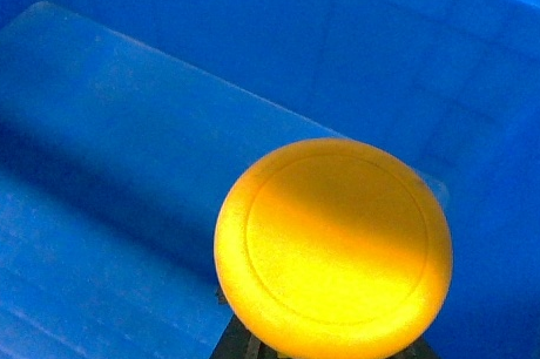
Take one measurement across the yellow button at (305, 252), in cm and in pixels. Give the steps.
Physical size ≈ 3.7 cm
Opposite edges: (215, 252), (451, 252)
Size in pixels = 451 - 215 = 236 px
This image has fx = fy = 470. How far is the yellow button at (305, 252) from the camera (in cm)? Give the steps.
Depth = focal length × physical size / size in pixels = 470 × 3.7 / 236 = 7.4 cm
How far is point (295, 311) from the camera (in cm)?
6.6
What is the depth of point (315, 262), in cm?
6.9
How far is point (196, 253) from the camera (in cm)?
32.3
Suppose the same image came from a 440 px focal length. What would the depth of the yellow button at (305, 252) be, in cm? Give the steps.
Depth = focal length × physical size / size in pixels = 440 × 3.7 / 236 = 6.9 cm
